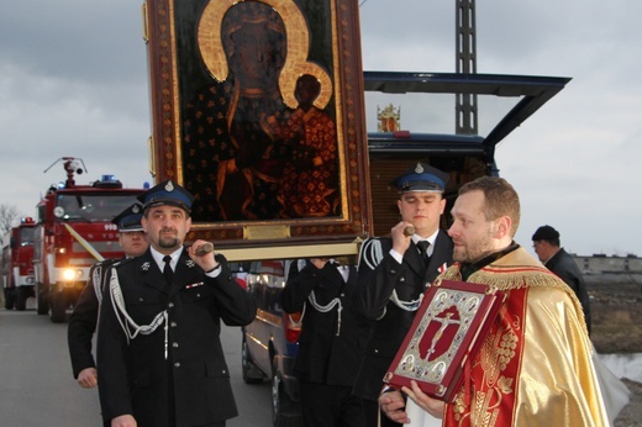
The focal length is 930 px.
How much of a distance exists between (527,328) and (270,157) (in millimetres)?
2375

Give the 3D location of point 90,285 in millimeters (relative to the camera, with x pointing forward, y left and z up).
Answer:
(5121, 1249, -392)

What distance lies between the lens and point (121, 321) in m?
4.58

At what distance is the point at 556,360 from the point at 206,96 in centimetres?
269

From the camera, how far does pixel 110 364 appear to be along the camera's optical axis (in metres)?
4.49

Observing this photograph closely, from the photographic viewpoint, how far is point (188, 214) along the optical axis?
4735 mm

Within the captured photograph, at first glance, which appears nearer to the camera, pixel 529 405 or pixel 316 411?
pixel 529 405

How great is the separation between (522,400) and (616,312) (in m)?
23.2

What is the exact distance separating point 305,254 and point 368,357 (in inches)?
29.1

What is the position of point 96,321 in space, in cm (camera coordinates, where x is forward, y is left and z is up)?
(507, 120, -58)

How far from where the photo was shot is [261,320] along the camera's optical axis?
944 cm

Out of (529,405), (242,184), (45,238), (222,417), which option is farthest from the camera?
(45,238)

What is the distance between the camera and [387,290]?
4582mm

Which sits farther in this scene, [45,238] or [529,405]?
[45,238]

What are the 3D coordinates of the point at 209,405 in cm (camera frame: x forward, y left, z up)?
(447, 53, -91)

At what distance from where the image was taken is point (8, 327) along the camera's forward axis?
1954 centimetres

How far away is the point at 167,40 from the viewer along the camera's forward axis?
515cm

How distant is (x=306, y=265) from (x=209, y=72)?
147 centimetres

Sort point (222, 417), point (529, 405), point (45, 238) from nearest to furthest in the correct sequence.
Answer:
point (529, 405) < point (222, 417) < point (45, 238)

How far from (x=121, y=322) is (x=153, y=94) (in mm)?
1298

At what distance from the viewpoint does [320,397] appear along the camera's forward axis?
5619 mm

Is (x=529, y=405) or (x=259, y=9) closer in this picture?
(x=529, y=405)

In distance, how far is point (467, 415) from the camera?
11.3 ft
